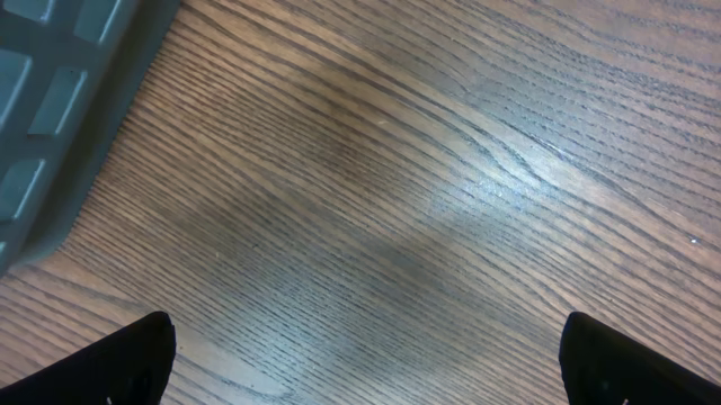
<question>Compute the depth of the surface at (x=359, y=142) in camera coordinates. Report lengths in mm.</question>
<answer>168 mm, roughly.</answer>
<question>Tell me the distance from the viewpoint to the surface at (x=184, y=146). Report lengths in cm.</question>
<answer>It's 17.6 cm away.</answer>
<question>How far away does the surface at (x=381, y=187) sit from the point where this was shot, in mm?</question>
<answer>Depth: 169 mm.</answer>
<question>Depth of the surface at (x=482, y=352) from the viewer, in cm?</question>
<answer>Roughly 17.3 cm from the viewpoint.</answer>
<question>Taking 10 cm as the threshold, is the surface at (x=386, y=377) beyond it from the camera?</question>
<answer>yes</answer>
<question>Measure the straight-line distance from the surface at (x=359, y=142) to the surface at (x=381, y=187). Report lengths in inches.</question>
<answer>Roughly 0.9 in in a straight line.</answer>
